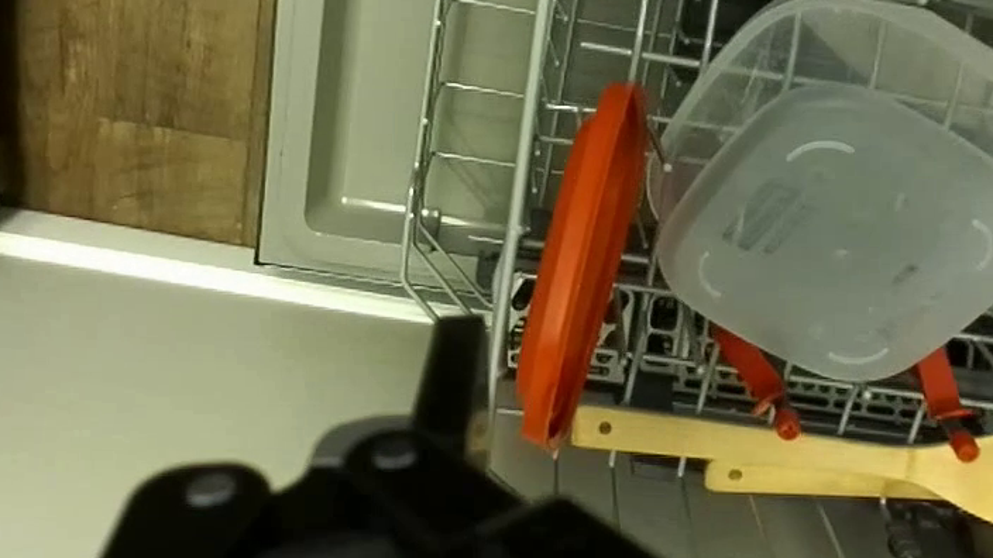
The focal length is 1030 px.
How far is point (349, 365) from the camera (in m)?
0.93
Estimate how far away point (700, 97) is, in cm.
47.5
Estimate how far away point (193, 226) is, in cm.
106.5
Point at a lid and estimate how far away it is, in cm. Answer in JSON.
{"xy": [604, 175], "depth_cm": 40.8}
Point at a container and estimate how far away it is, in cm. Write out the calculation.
Pixel: (848, 189)
Opposite edges: (753, 343), (954, 28)
Size in the image = √((954 − 753)² + (343 − 28)²) = 374 px
True size ≈ 16.5 cm
Depth = focal length × true size ÷ size in the image = 1030 × 16.5 ÷ 374 = 45.4 cm
